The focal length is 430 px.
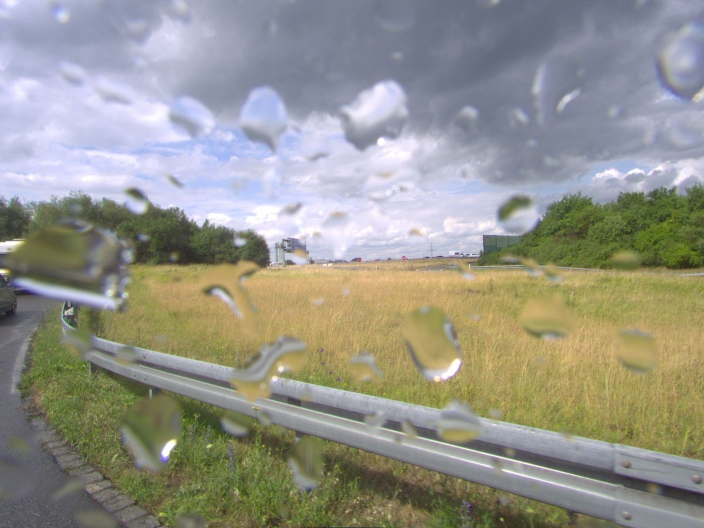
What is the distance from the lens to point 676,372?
7.55 m

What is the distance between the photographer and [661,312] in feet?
58.3

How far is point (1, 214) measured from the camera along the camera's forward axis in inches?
2557

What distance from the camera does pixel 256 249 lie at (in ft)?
256

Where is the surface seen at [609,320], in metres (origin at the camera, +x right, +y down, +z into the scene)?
(9.46, 2.02, 16.08)

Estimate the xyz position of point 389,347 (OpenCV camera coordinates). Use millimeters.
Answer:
(778, 1675, 9017)

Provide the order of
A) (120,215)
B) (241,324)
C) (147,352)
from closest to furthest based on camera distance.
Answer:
1. (147,352)
2. (241,324)
3. (120,215)

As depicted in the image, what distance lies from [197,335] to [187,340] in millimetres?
768

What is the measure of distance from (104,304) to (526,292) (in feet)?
65.1

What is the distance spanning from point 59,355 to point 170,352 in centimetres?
172

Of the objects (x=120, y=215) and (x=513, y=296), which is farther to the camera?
(x=120, y=215)

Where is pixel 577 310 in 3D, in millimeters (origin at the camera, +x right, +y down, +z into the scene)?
(9511, 1889, 18354)

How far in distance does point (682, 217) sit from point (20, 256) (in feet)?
193

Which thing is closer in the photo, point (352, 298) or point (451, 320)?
point (451, 320)

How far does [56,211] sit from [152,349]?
72639mm

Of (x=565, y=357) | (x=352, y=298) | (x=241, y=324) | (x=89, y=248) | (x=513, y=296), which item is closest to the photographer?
(x=565, y=357)

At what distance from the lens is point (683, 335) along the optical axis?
12.5 meters

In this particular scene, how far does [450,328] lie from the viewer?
13414 millimetres

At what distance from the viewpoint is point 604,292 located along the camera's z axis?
2503cm

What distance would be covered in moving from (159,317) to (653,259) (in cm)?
5214

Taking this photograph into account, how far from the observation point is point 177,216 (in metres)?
73.9

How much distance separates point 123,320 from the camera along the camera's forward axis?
1205cm

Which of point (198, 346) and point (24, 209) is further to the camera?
point (24, 209)
